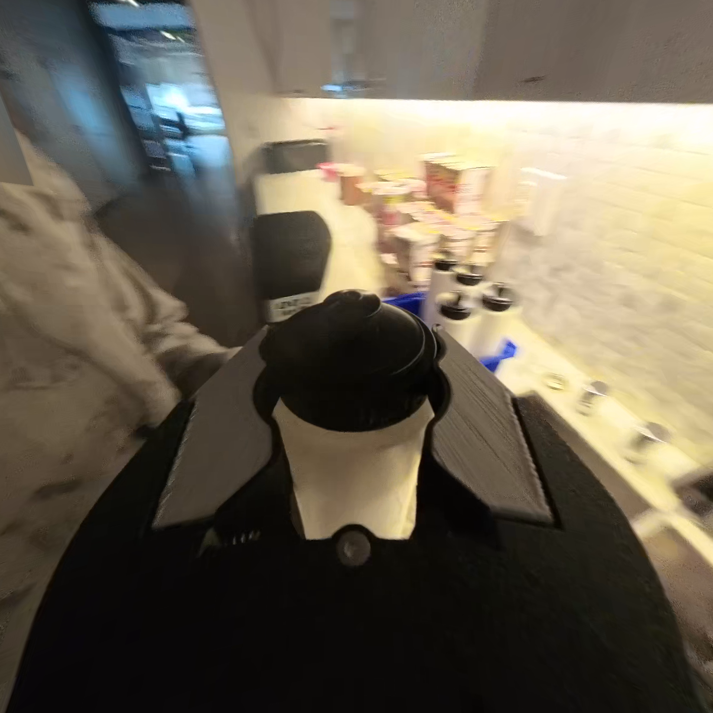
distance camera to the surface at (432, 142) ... 1012 mm.
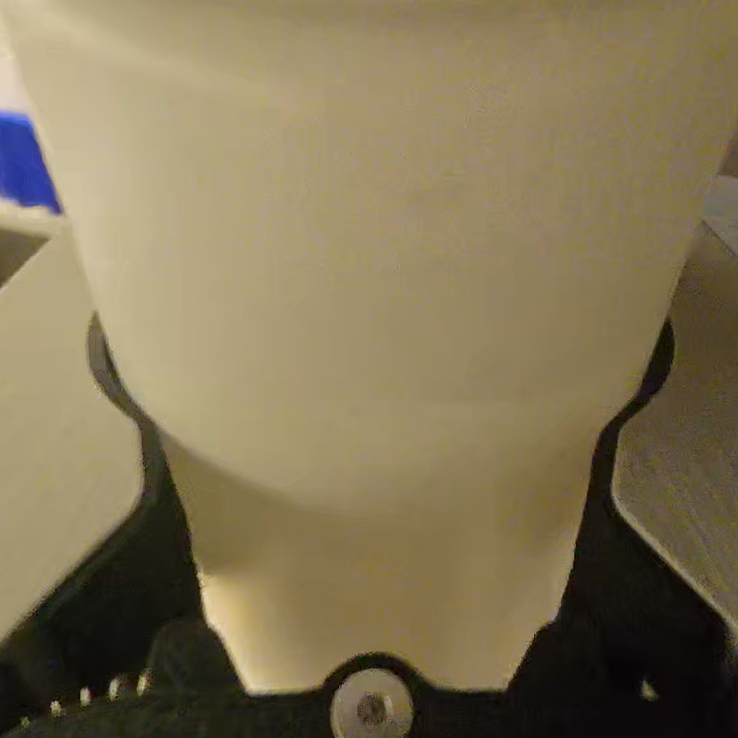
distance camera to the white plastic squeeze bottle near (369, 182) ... 50 mm.
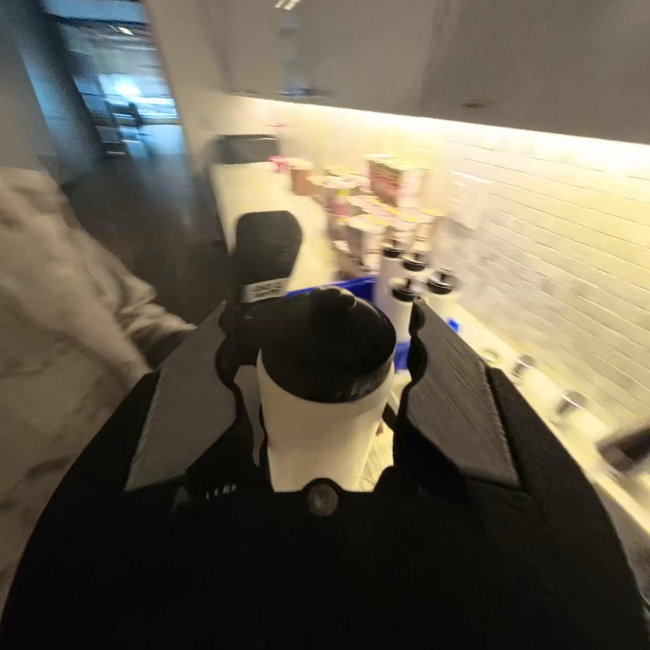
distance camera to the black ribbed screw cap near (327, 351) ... 112 mm.
